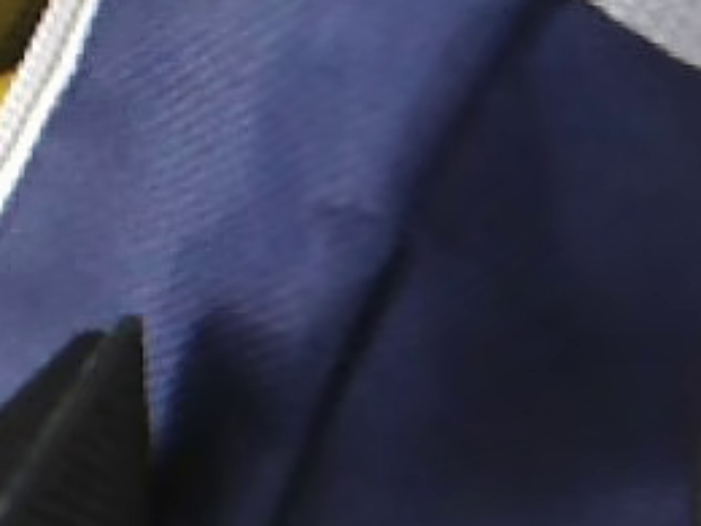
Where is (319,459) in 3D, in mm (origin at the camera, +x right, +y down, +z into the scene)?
(-3, 17, 116)

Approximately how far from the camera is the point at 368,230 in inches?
4.31

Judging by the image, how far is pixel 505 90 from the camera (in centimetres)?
10.7

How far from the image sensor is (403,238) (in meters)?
0.110

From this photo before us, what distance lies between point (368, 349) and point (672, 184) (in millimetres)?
30

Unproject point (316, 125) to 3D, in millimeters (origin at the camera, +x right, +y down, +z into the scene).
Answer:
(-3, -12, 111)

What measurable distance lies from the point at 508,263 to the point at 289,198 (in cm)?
2.0

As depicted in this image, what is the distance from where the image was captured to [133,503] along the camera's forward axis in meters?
0.117

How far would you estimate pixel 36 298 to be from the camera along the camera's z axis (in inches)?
5.16

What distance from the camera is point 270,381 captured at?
0.115 m

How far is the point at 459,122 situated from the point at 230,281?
0.99 inches

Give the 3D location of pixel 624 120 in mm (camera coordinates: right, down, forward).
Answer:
(23, -12, 111)

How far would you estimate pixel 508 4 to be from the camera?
0.103 metres

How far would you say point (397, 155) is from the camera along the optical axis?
108 millimetres

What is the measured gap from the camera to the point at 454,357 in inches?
4.56
